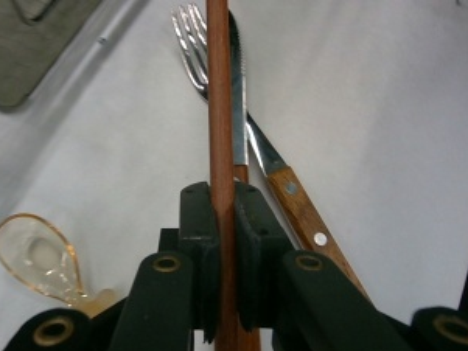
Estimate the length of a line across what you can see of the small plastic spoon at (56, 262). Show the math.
Physical span ≈ 2.5 cm
Edge pixels: (32, 287), (72, 247)
Apparent span = √((72 - 32)² + (287 - 247)²) = 57 px
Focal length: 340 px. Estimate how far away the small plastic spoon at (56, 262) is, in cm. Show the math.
Depth = focal length × physical span / apparent span = 340 × 2.5 / 57 = 14.9 cm
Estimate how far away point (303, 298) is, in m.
0.06
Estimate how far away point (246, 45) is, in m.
0.20
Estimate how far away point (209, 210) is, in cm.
9.2
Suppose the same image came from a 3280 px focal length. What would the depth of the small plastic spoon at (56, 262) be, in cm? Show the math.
Depth = focal length × physical span / apparent span = 3280 × 2.5 / 57 = 143.9 cm
